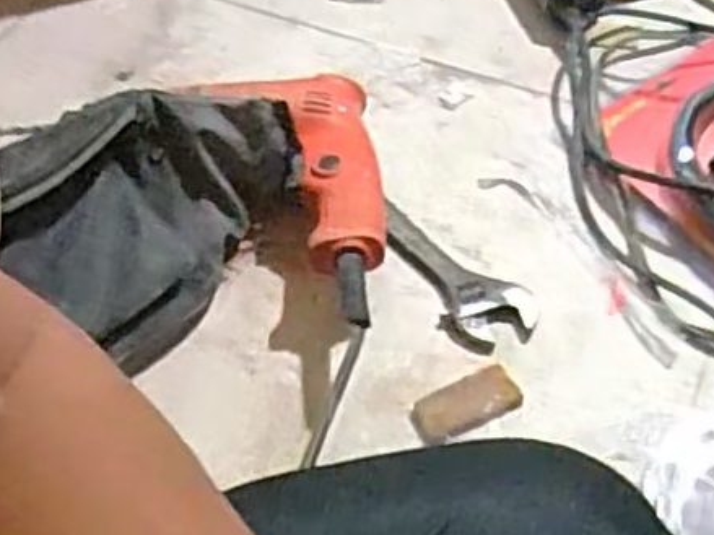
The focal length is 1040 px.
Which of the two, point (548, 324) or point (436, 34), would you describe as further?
point (436, 34)

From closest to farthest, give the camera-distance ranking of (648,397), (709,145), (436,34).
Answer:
(648,397) → (709,145) → (436,34)

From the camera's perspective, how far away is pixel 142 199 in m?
0.670

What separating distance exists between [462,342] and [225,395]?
0.491 ft

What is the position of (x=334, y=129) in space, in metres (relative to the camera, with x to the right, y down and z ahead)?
(-0.015, -0.093, 0.692)

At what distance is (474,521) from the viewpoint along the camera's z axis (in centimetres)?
43.7

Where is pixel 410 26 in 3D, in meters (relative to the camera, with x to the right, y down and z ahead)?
(0.044, -0.195, 0.829)

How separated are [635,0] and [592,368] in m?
0.326

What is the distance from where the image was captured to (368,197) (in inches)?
25.83

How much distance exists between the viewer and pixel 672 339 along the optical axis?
645 mm

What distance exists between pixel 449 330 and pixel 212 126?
200mm

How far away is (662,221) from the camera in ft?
2.234

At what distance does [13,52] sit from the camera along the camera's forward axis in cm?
83.0

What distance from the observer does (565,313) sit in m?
0.670

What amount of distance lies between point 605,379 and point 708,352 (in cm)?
6.7

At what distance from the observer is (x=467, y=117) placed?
0.765 m

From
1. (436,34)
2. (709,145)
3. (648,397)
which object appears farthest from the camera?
(436,34)

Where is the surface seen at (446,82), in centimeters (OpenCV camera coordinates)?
(6.9, -14.4, 79.4)

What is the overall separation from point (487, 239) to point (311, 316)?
133 mm

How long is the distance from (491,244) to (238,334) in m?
0.180

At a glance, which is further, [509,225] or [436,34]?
[436,34]

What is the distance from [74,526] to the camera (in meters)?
0.324

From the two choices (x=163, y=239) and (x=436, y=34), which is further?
(x=436, y=34)
